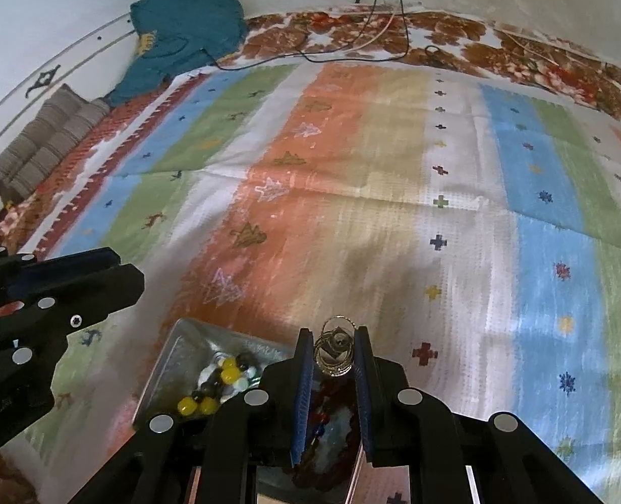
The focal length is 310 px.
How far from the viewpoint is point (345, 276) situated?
0.28 m

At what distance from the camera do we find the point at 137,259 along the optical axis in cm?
31.8

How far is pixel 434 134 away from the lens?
1.264 ft

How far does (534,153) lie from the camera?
1.138 feet

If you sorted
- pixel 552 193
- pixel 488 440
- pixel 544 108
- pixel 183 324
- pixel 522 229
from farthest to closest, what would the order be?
pixel 544 108
pixel 552 193
pixel 522 229
pixel 183 324
pixel 488 440

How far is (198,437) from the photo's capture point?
0.216 feet

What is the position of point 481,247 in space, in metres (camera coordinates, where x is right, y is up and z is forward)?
(0.163, 0.006, 0.266)

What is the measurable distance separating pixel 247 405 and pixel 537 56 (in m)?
0.93

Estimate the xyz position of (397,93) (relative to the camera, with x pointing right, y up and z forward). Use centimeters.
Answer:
(14.2, 27.1, 46.5)

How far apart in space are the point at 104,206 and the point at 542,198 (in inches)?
23.95

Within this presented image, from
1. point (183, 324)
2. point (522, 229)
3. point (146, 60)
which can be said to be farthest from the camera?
point (146, 60)

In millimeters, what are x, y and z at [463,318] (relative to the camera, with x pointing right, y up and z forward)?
(126, -55, 231)

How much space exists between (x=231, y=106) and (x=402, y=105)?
301 millimetres

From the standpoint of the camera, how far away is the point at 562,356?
192 millimetres

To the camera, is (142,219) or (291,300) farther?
(142,219)

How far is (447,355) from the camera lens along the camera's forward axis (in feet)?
0.70

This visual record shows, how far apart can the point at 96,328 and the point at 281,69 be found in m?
0.59

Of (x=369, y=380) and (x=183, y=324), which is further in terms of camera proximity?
(x=183, y=324)

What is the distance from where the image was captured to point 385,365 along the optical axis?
9.4 cm

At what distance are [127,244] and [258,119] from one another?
0.28 m

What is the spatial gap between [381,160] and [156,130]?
43.7 centimetres

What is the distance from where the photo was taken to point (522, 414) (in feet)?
0.56

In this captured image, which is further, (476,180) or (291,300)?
(476,180)
